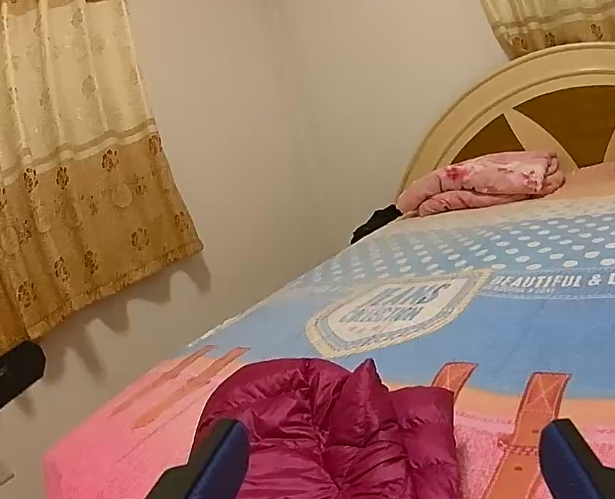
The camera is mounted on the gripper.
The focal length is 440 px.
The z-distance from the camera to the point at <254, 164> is 2.26 meters.
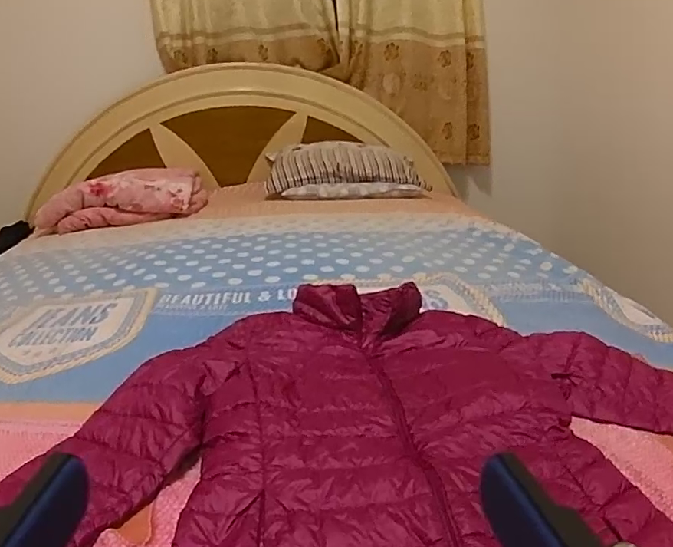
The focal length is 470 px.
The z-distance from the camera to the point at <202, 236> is 1.24 meters.
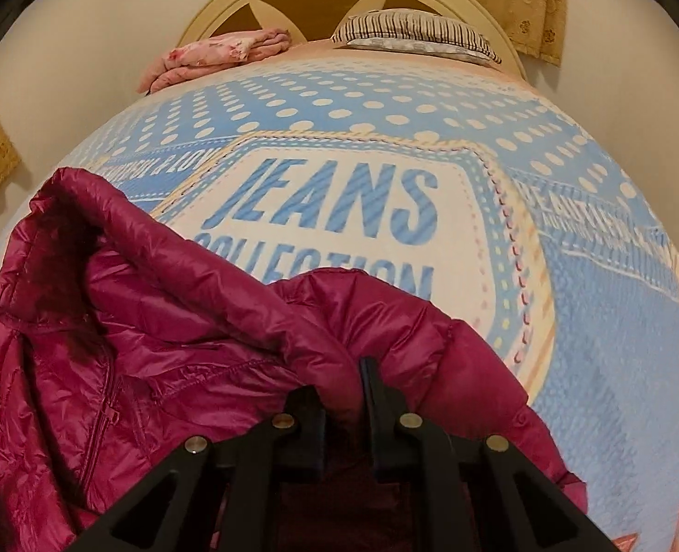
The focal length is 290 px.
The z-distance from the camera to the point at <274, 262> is 0.18 meters.
